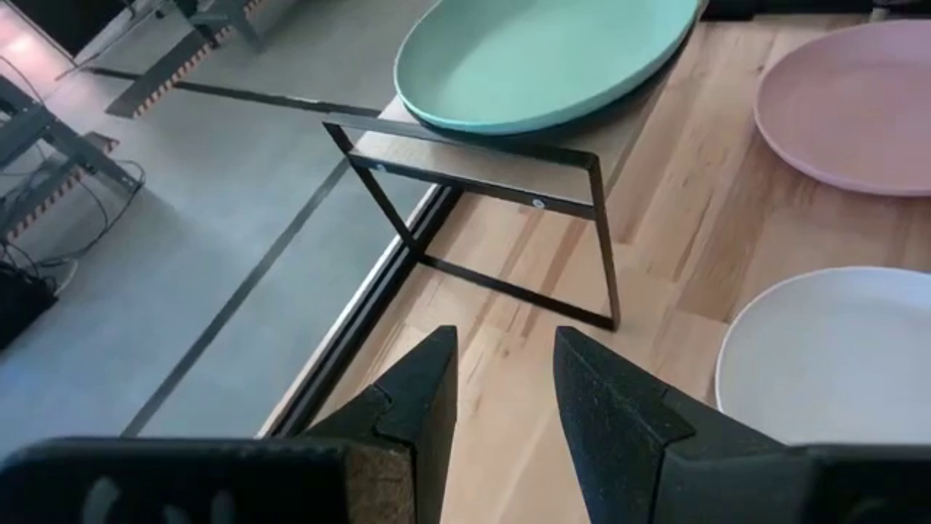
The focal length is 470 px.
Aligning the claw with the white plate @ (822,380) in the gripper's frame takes 21.9 cm to the right and 11.8 cm down.
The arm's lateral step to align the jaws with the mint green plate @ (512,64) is 2.0 cm to the right.
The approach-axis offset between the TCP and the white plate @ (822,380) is 16.4 cm.
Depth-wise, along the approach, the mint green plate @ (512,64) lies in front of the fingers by 25.9 cm.
